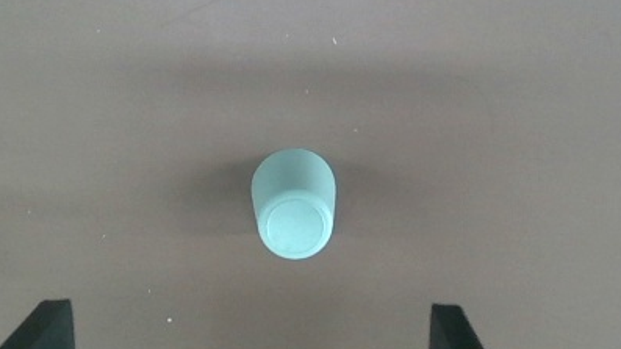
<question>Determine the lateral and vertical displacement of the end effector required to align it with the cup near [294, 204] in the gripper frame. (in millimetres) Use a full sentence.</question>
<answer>The gripper should go 11 millimetres to the right and 51 millimetres down.</answer>
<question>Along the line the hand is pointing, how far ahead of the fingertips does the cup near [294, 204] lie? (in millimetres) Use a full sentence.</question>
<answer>The cup near [294, 204] lies ahead of the gripper tips, along the gripper axis, by 280 millimetres.</answer>
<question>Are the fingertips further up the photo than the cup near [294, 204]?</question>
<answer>No.</answer>
